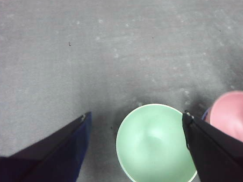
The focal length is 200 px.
What's the along-axis gap between the gripper tips and the green bowl near (153, 143)? About 22.0 centimeters.
How far above or below the gripper's pointing line does the green bowl near (153, 143) sit in the in-hand camera? Down 19.8 centimeters.
Is the green bowl near (153, 143) positioned to the left or right of the gripper in this frame? Right.
